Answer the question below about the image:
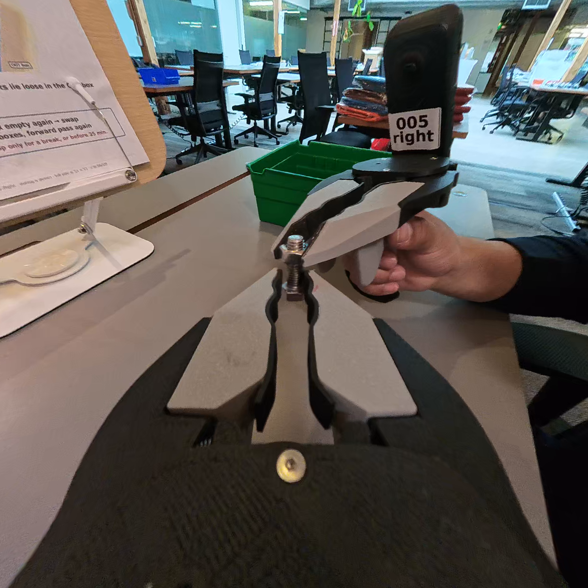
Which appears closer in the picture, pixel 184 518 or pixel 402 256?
pixel 184 518

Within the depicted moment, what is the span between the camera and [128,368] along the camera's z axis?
0.249m

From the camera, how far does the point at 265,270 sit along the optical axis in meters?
0.373

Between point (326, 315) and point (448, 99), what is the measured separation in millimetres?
183

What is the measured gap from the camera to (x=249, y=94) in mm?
3281

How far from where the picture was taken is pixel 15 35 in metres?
0.216

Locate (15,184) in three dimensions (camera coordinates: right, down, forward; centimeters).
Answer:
(-25.7, -10.1, 22.8)

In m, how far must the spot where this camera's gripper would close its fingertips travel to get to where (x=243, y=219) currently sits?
0.373

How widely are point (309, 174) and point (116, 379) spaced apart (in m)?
0.534

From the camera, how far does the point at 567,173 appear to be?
10.590ft

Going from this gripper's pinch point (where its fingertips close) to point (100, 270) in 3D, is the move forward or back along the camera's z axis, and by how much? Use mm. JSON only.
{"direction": "forward", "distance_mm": 200}

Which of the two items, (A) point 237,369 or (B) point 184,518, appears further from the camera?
(A) point 237,369

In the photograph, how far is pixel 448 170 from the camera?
0.579ft

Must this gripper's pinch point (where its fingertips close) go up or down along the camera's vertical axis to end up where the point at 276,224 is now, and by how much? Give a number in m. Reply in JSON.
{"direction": "up", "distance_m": 0.118}

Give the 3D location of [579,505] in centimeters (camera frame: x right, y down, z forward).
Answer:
(25.7, 19.0, 22.2)

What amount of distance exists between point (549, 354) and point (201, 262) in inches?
20.77

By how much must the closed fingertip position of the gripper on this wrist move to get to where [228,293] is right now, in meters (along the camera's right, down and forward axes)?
(-0.088, 0.014, 0.181)

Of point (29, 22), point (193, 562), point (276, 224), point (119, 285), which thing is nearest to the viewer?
point (193, 562)

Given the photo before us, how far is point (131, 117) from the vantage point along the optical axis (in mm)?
296

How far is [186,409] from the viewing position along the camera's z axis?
0.209 ft

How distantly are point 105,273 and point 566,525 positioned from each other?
0.574m

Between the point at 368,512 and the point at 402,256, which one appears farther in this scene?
the point at 402,256

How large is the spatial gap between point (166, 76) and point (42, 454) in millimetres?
3150

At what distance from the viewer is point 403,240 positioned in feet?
0.592

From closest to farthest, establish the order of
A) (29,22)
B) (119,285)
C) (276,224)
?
1. (29,22)
2. (119,285)
3. (276,224)

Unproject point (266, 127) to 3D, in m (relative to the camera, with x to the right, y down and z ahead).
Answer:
(-0.466, -2.826, 4.197)

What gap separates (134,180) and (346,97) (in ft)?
5.686
